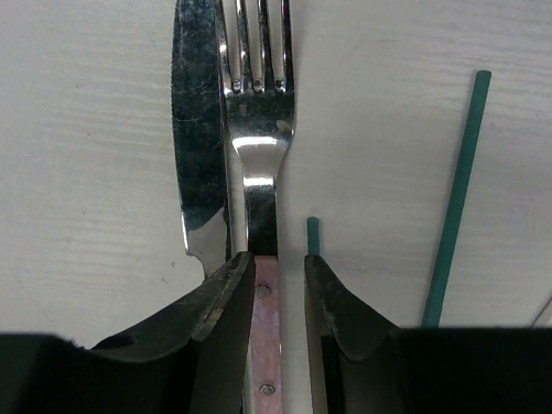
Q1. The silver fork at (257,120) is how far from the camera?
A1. 14.7cm

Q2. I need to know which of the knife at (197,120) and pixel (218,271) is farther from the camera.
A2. The knife at (197,120)

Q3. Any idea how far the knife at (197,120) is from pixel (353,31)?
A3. 5.9cm

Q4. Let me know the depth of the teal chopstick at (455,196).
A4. 15.0cm

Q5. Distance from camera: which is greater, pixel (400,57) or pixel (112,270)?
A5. Pixel (112,270)

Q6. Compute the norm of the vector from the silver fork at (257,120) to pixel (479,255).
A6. 9.6cm

